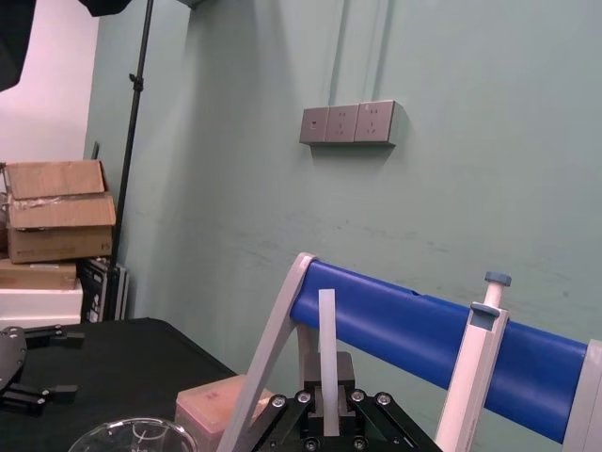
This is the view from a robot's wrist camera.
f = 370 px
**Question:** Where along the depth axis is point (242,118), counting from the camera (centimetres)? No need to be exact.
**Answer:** 121 centimetres.

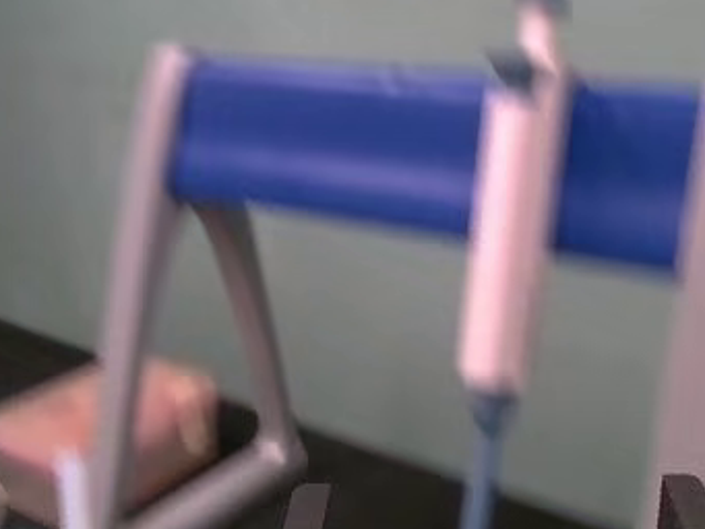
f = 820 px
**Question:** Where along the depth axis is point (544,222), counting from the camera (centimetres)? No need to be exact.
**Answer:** 29 centimetres.

